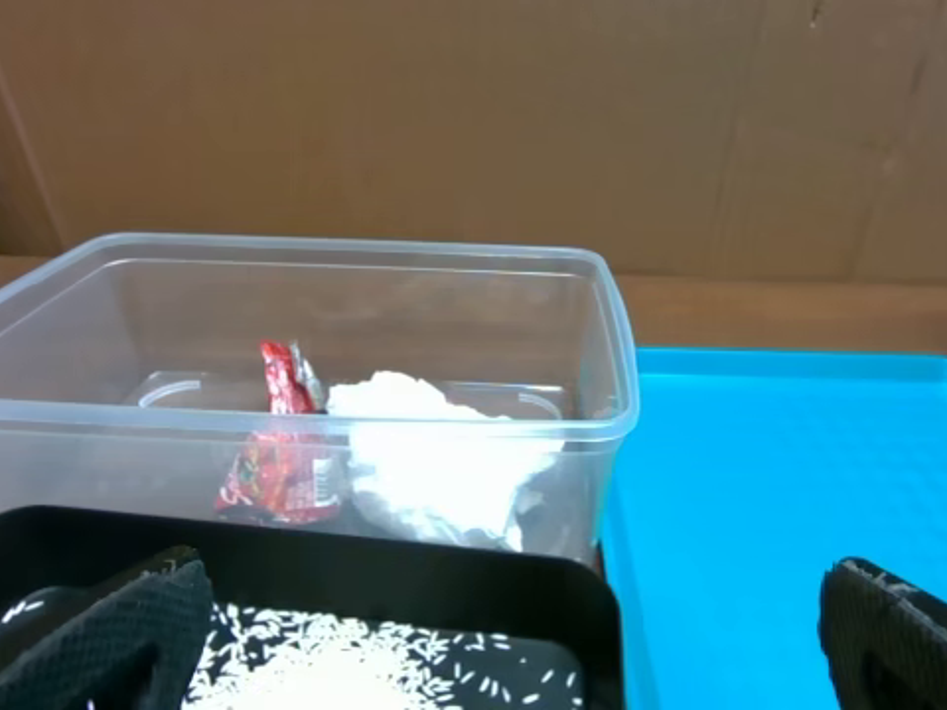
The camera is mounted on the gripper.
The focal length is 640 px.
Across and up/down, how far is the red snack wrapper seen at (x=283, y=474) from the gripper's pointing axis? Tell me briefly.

It's 95mm to the left and 83mm down.

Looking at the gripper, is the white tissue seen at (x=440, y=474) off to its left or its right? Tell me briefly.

The white tissue seen at (x=440, y=474)? left.

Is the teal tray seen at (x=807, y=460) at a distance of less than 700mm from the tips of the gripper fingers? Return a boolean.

True

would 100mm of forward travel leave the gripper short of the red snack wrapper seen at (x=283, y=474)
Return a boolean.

True

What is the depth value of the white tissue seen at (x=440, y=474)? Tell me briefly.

257mm.

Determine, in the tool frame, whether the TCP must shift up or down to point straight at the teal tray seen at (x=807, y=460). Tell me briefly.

It's down.

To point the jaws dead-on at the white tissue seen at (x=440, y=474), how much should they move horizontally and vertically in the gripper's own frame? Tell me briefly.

The gripper should go 31mm to the left and 83mm down.

